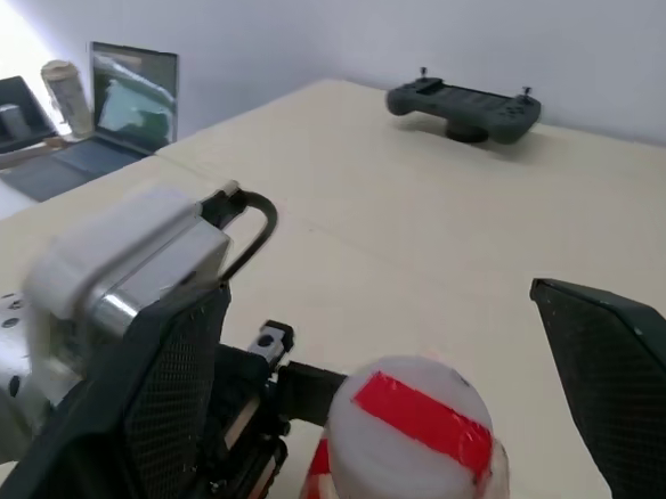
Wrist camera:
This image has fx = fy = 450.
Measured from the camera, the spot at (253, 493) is 0.146 m away.
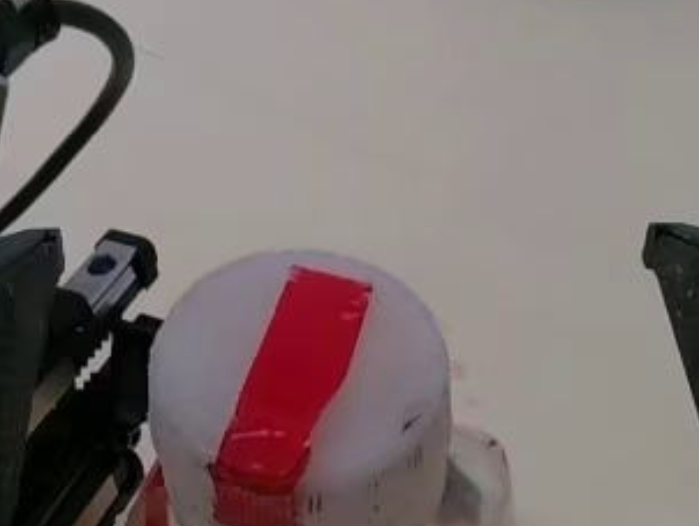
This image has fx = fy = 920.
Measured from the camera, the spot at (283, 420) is 0.102 m away.
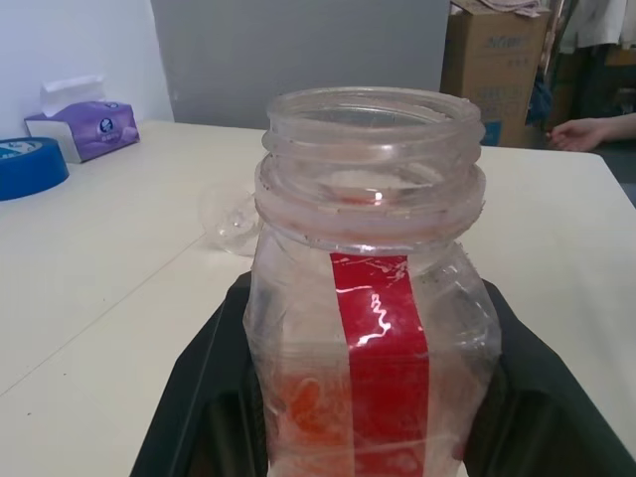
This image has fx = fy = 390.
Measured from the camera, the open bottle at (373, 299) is 0.061 m away.
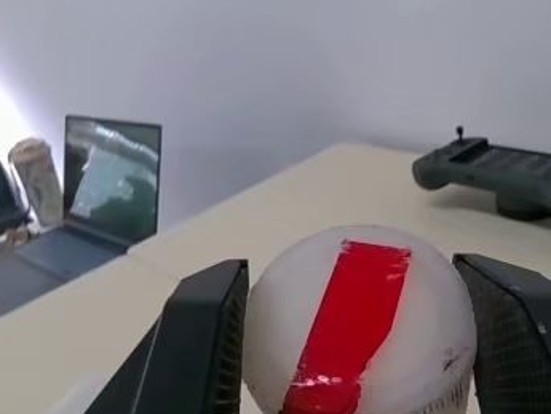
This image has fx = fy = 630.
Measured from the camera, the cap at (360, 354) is 0.080 m away.
